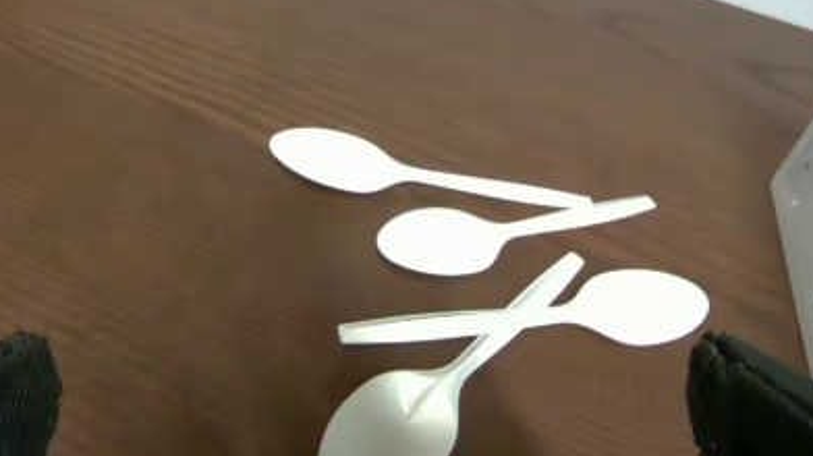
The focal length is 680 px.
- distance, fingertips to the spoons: 21.1 centimeters
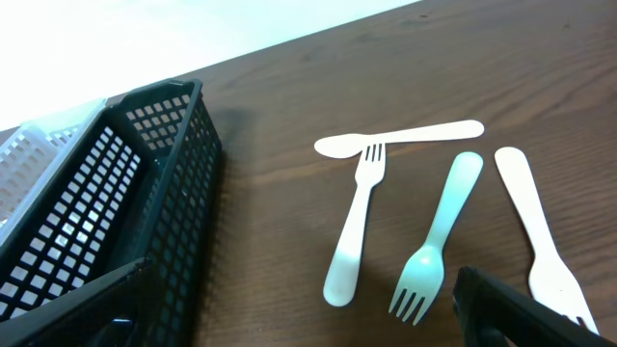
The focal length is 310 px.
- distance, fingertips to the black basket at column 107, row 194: 30.8 centimeters
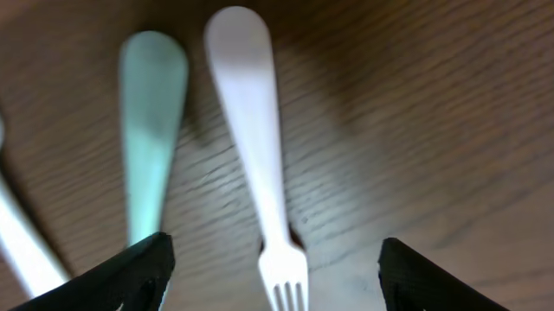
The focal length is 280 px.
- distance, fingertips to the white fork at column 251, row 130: 5.1 centimeters
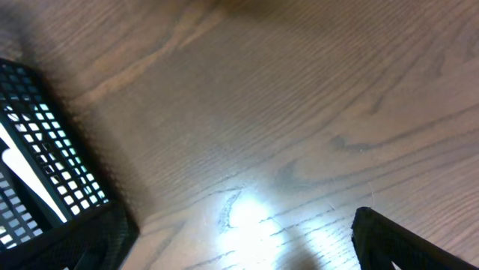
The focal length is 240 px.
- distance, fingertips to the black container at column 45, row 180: 22.8 centimeters
